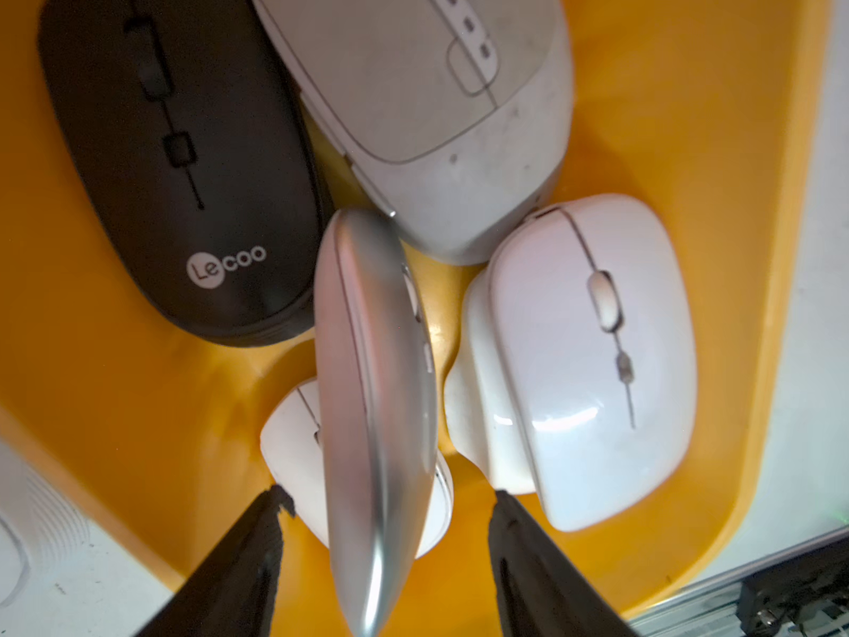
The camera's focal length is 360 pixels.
### The black mouse near 182,166: does the gripper go up or down in its camera picture to point straight at it?
To line up on the black mouse near 182,166, the camera view shows the gripper should go up.

### Relative to the gripper's current aim, how far over and up or down is the grey mouse near 424,84 (centimeters)?
The gripper is lined up with the grey mouse near 424,84 once it moves 0.9 centimeters to the right and 9.5 centimeters up.

### Do you know how far the fingertips are from the small white mouse near 291,440 (centimeters)?
The gap between the jaw tips and the small white mouse near 291,440 is about 5.0 centimeters.

### How far in the gripper's pointing direction does the grey mouse near 424,84 lie beyond the fingertips (centimeters)?
Only counting the approach direction, the grey mouse near 424,84 is forward of the fingertip plane by 3.0 centimeters.

### In the left-right direction, how far is the silver mouse near 369,385 from the fingers (centimeters)?
Measured sideways from the fingers, the position of the silver mouse near 369,385 is 0.3 centimeters to the left.

### Figure out the distance from the fingertips to the larger white mouse near 585,359. Report lengths in centimeters.
The larger white mouse near 585,359 sits 6.8 centimeters from the gripper's fingertips.

### wrist camera: gripper needs up or down to point at the silver mouse near 369,385?
In the gripper's camera frame, the direction toward the silver mouse near 369,385 is up.

